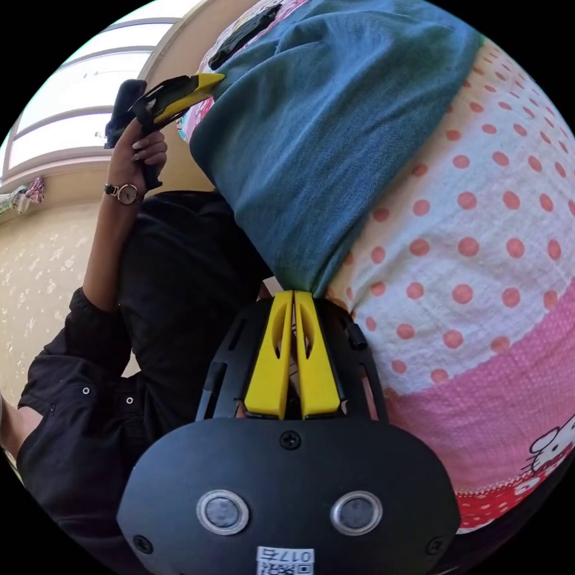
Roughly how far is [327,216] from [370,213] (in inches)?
0.92

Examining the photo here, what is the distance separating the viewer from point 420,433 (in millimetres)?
63

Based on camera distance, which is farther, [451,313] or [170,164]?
[170,164]

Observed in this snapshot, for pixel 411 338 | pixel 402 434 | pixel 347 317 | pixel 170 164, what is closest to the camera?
pixel 402 434

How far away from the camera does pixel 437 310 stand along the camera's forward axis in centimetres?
5.9

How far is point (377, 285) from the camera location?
82 millimetres

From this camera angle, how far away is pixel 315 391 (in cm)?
6.1

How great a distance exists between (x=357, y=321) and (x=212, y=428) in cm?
8.2

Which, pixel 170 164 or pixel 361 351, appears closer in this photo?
pixel 361 351

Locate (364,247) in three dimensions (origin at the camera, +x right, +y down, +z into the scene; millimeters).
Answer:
(38, -21, 86)

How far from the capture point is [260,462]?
0.035 meters

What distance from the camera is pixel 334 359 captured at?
0.073m

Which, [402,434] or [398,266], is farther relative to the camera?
[398,266]

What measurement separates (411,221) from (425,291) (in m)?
0.032

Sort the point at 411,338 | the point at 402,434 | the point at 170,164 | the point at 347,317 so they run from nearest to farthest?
the point at 402,434 < the point at 411,338 < the point at 347,317 < the point at 170,164

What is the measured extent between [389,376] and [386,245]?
6.6 centimetres

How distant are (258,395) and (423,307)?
76 millimetres

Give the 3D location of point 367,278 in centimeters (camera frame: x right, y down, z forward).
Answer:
(3.9, -0.5, 8.5)

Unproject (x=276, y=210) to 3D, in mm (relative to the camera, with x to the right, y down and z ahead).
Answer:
(-7, -51, 116)

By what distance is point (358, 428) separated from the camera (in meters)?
0.042

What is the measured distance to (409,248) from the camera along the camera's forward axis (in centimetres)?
6.9

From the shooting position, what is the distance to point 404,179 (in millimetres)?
67

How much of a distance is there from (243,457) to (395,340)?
0.078m
